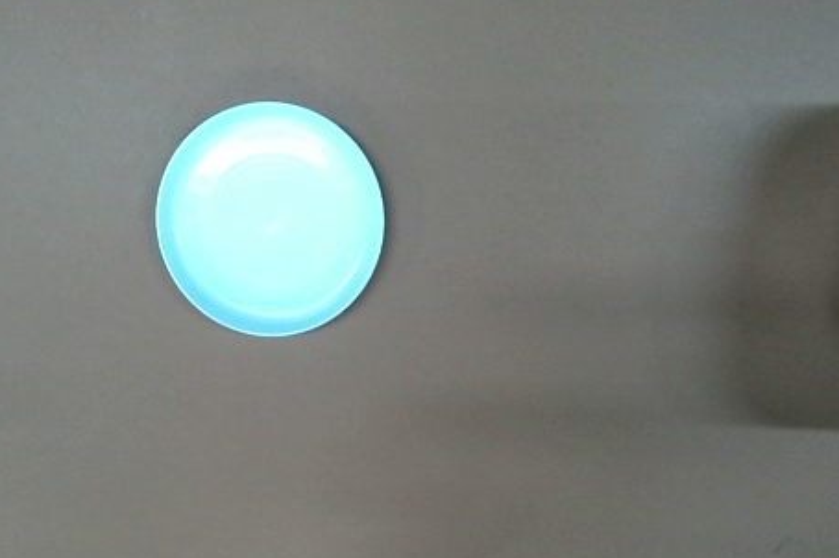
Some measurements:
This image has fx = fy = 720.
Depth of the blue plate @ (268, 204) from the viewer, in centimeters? ~58.0 cm.
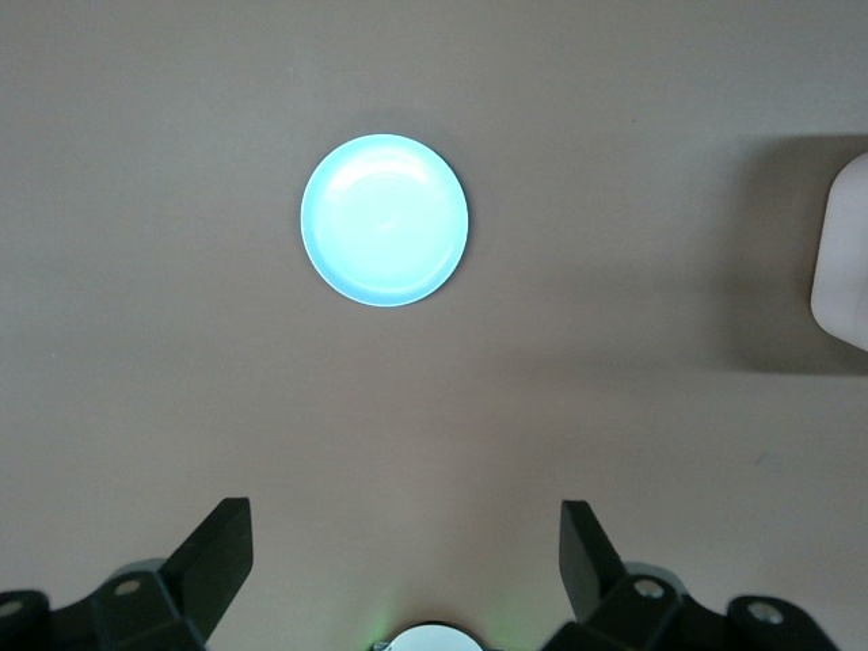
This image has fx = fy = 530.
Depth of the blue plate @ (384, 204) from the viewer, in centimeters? ~57.8 cm.
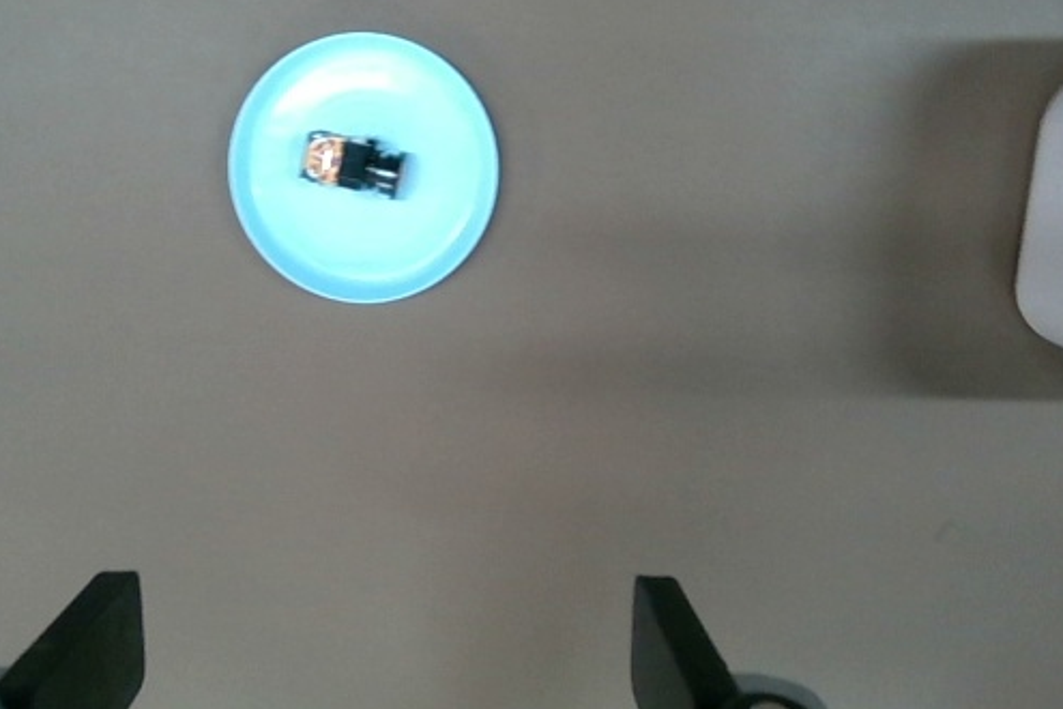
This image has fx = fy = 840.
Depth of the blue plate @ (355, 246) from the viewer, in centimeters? ~59.8 cm.
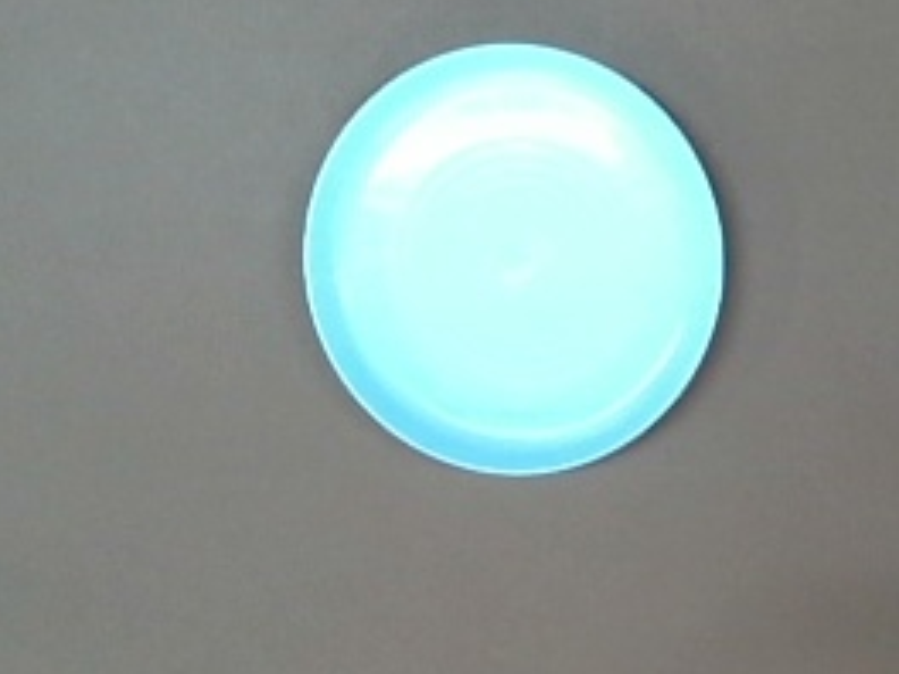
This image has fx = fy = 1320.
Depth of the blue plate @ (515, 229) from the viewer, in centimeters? ~58.1 cm.
